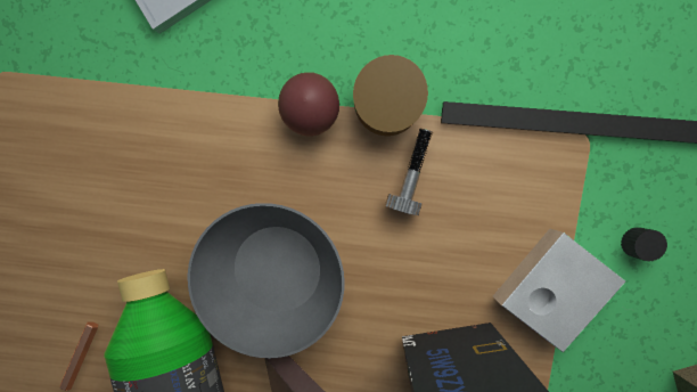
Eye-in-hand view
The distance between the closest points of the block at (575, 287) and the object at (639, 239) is 1.8 centimeters.
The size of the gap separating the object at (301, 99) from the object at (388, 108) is 0.9 centimeters.
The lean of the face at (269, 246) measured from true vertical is 90 degrees.
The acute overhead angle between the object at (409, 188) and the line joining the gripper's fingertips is 74 degrees.
